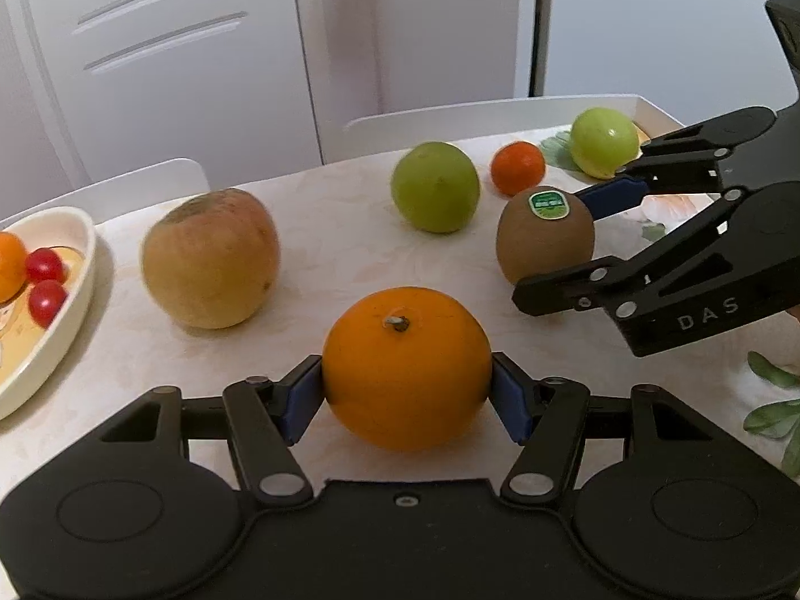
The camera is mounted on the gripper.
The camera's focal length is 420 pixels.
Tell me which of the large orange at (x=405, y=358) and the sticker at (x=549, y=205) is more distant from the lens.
The sticker
